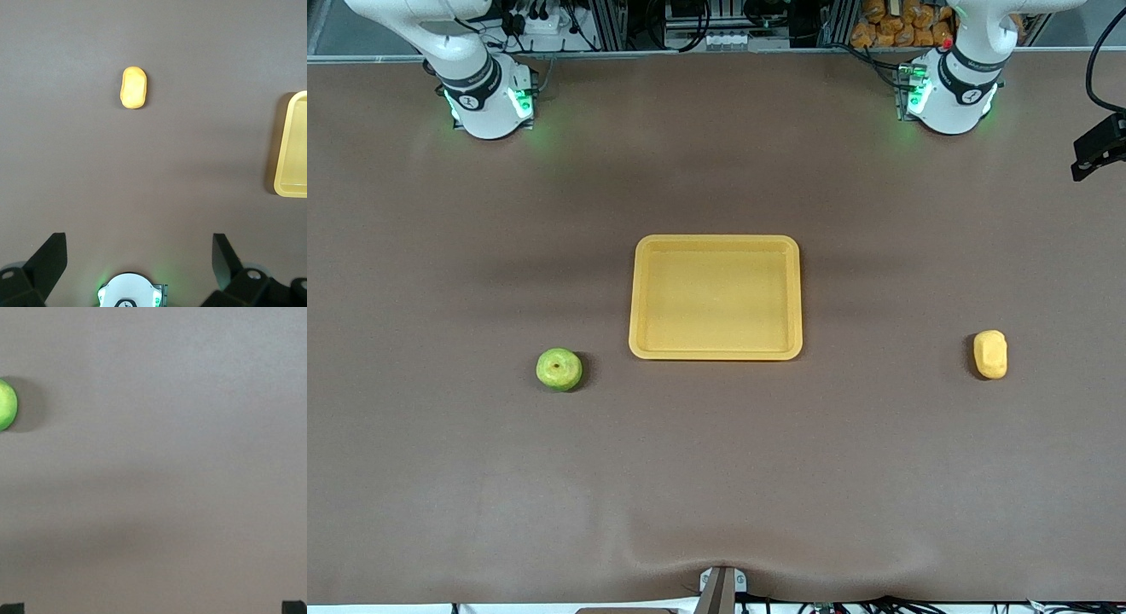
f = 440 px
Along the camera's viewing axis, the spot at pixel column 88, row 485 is sixty-four centimetres out.
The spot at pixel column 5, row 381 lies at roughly sixty-three centimetres from the camera.
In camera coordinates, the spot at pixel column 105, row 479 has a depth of sixty-four centimetres.
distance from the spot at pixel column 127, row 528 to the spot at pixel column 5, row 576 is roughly twenty centimetres
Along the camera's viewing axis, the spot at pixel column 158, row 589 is sixty-six centimetres out.
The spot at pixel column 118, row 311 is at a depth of sixty-one centimetres.
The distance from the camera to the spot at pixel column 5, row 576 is sixty-seven centimetres.
